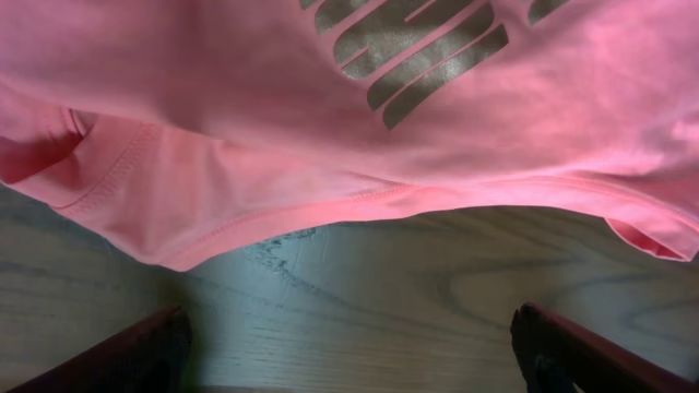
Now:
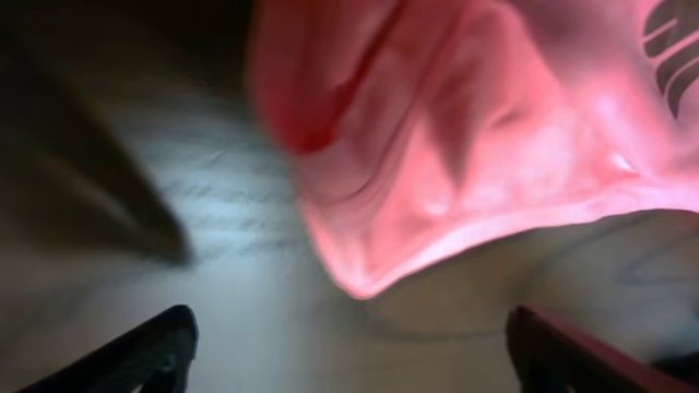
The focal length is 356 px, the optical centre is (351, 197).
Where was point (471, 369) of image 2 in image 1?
[495, 357]
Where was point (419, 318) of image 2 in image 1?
[475, 303]
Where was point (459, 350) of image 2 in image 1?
[491, 338]
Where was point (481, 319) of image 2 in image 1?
[513, 318]
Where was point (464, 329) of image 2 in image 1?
[500, 322]
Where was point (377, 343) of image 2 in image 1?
[443, 312]
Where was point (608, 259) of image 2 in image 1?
[617, 301]
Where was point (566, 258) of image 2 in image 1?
[585, 290]
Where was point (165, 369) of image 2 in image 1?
on the gripper
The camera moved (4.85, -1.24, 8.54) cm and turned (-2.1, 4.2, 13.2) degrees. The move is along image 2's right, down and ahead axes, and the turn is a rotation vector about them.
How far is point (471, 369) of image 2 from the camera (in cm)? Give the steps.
Match in image 1: (495, 357)
Lens distortion: small
Corrected for the turn = (495, 357) rotated by (2.1, -4.2, -13.2) degrees = (493, 305)
Parallax in y = 305 − 369 = -64 px
Pixels from centre = 305 − 197 = 108 px
Depth = (focal length × move down − pixels from centre × move ahead) / parallax = (356 × (-1.24) − 108 × 8.54) / (-64) = (-441.44 − 922.32) / (-64) = -1363.76 / (-64) = 21.3 cm
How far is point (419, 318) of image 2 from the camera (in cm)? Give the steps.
Match in image 1: (475, 303)
Lens distortion: small
Corrected for the turn = (475, 303) rotated by (2.1, -4.2, -13.2) degrees = (464, 260)
Parallax in y = 260 − 318 = -58 px
Pixels from centre = 260 − 197 = 63 px
Depth = (focal length × move down − pixels from centre × move ahead) / parallax = (356 × (-1.24) − 63 × 8.54) / (-58) = (-441.44 − 538.02) / (-58) = -979.46 / (-58) = 16.9 cm
